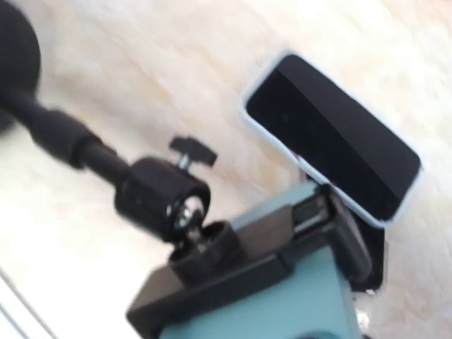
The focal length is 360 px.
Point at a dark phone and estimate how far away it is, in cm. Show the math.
Location: (297, 104)
Opposite edges: (266, 78), (405, 193)
Size in the image = sqrt((405 - 266)**2 + (193 - 78)**2) = 180 px
Actual size ~ 14.3 cm
Depth = focal length * actual size / size in the image = 360 * 14.3 / 180 = 28.6 cm
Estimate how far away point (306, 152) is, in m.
0.264
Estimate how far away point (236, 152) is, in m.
0.281
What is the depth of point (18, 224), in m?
0.248
